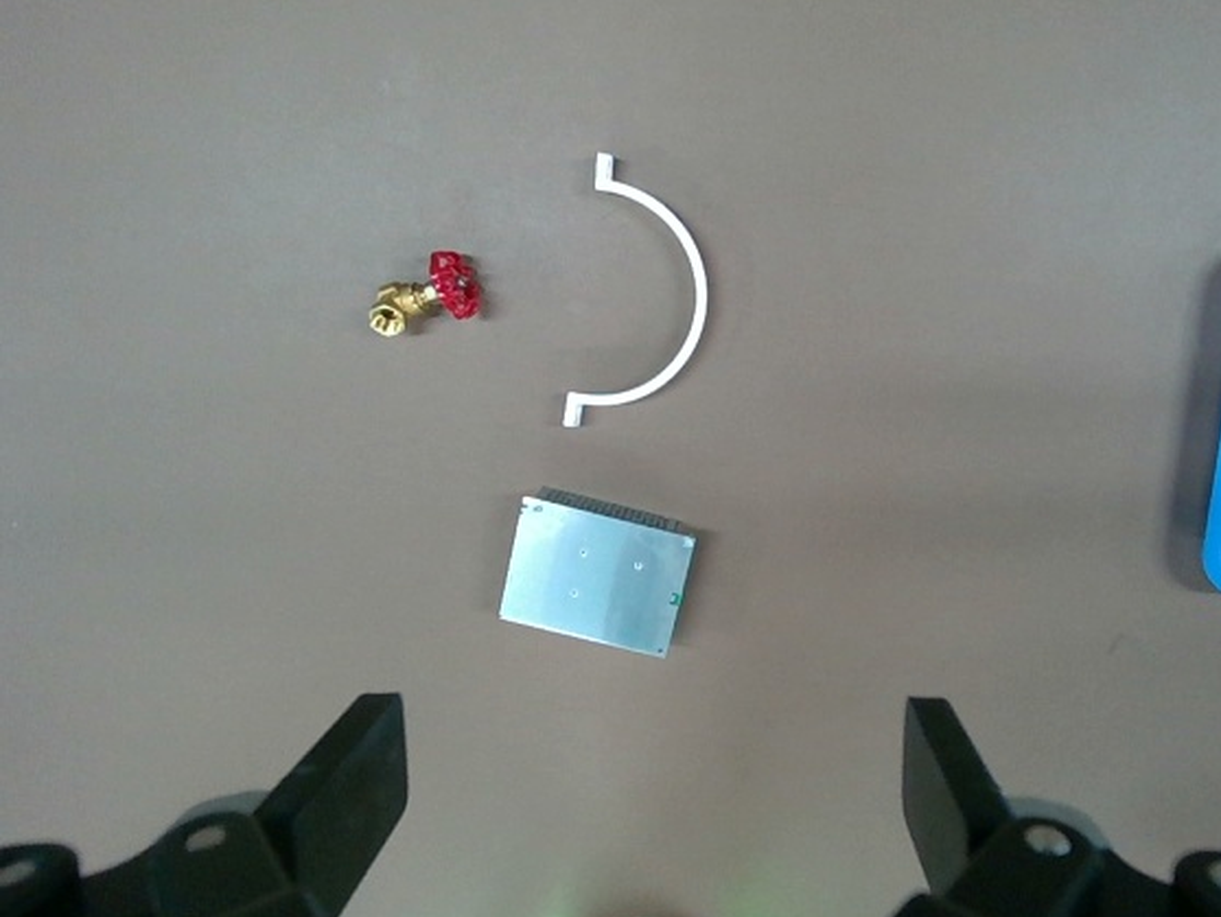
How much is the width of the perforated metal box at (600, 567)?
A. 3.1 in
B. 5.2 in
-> B
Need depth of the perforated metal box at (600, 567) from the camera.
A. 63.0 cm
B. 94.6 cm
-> A
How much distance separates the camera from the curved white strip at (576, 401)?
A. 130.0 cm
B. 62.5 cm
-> B
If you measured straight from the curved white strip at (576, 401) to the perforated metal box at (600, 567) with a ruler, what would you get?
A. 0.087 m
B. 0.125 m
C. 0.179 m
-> B
